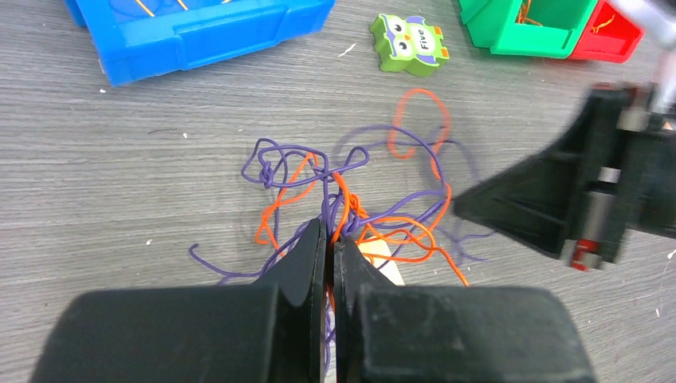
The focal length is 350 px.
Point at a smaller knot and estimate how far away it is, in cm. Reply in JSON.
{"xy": [266, 175], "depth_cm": 22.9}
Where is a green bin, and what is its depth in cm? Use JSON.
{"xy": [510, 37], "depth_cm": 33.6}
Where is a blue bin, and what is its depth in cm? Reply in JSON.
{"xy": [148, 45], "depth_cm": 18.3}
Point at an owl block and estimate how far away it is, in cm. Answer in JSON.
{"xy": [411, 51], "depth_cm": 30.8}
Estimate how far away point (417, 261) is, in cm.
26.4
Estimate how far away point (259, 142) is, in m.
0.25
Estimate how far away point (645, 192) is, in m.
0.17
